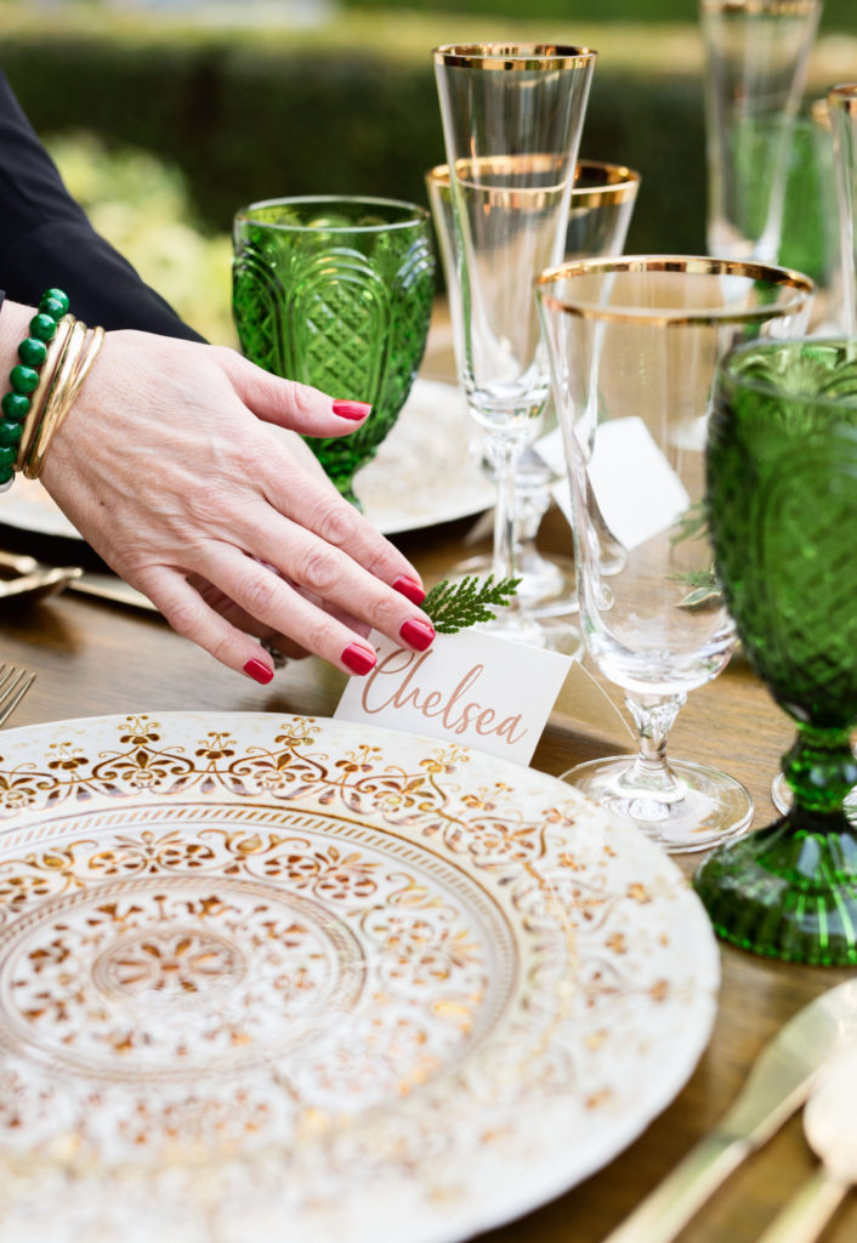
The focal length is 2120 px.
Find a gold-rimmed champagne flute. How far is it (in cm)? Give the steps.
Location: (509, 248)
Edges: (509, 44), (509, 635)
Apparent size = 635 − 44 = 591 px
Actual size ≈ 23.3 cm
Distance from the camera = focal length × actual size / apparent size = 2120 × 23.3 / 591 = 83.6 cm
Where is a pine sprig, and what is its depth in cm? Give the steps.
Location: (466, 602)
Edges: (423, 612), (518, 584)
Apparent size = √((518 − 423)² + (612 − 584)²) = 99 px
Actual size ≈ 3.6 cm
Distance from the camera = focal length × actual size / apparent size = 2120 × 3.6 / 99 = 77.1 cm
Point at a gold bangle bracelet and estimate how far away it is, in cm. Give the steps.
Location: (63, 392)
Edges: (28, 477), (94, 328)
Apparent size = √((94 − 28)² + (477 − 328)²) = 163 px
Actual size ≈ 6.1 cm
Distance from the camera = focal length × actual size / apparent size = 2120 × 6.1 / 163 = 79.3 cm
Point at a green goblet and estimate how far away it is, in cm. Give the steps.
Location: (338, 306)
Edges: (312, 199), (357, 505)
Apparent size = √((357 − 312)² + (505 − 199)²) = 309 px
Actual size ≈ 12.9 cm
Distance from the camera = focal length × actual size / apparent size = 2120 × 12.9 / 309 = 88.5 cm
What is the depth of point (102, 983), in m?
0.615
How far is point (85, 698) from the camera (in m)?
0.803
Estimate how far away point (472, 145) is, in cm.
82.7
